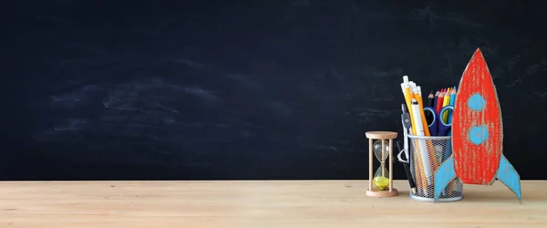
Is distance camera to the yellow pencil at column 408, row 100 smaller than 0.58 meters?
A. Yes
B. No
B
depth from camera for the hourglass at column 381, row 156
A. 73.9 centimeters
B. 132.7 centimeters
B
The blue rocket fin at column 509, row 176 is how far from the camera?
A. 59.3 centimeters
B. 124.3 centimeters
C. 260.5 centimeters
B
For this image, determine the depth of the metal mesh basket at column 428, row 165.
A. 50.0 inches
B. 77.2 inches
A
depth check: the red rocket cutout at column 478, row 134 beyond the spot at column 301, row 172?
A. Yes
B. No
B
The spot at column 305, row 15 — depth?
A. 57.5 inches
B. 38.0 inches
A
